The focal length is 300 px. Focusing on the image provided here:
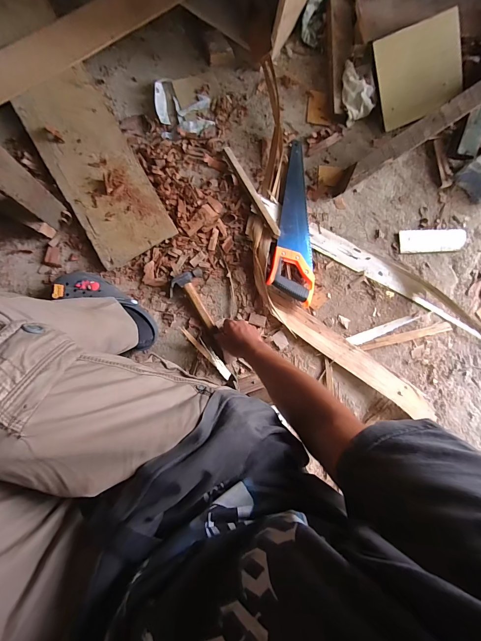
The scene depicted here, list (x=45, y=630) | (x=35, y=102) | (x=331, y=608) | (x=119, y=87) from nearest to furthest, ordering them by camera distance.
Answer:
1. (x=331, y=608)
2. (x=45, y=630)
3. (x=35, y=102)
4. (x=119, y=87)

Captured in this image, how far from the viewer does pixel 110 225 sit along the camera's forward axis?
678mm

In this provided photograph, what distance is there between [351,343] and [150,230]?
573mm

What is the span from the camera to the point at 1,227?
668 mm

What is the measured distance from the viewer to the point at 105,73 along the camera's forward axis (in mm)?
728

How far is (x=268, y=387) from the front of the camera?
49.4cm

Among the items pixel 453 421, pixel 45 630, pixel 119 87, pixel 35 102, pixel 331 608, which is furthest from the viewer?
pixel 453 421

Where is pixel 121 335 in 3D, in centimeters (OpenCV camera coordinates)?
(-22.4, 2.9, 55.9)

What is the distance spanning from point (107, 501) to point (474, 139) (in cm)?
112.1

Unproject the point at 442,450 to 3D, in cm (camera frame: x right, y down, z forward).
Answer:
(15.9, 10.2, 23.2)

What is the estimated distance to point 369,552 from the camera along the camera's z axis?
0.553 ft

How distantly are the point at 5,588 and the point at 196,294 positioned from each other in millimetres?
550

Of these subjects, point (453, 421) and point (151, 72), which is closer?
point (151, 72)

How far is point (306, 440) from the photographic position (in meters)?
0.39

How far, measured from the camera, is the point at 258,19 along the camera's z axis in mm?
714

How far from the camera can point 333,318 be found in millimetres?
775

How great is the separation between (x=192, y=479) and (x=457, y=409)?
2.879ft

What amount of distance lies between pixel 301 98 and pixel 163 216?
50.7 centimetres

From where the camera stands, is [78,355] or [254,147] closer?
[78,355]

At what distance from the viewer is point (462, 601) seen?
0.13 meters

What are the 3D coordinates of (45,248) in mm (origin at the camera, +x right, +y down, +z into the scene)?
(-449, -166, 680)

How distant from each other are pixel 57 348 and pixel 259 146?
0.71m

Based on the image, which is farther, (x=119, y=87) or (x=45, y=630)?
(x=119, y=87)
